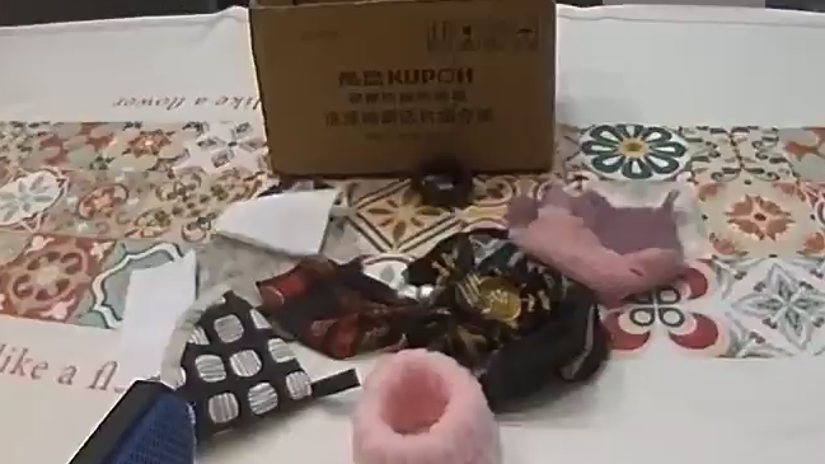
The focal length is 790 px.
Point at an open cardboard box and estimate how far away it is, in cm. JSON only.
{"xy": [403, 68], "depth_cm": 58.2}
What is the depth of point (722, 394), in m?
0.439
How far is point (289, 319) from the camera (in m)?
0.492
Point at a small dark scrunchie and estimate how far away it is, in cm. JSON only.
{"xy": [448, 182], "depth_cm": 62.9}
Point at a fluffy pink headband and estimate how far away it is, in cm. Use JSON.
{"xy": [429, 449], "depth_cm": 35.5}
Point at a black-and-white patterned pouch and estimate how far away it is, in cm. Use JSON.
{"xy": [244, 366], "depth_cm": 42.4}
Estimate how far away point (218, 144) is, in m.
0.698
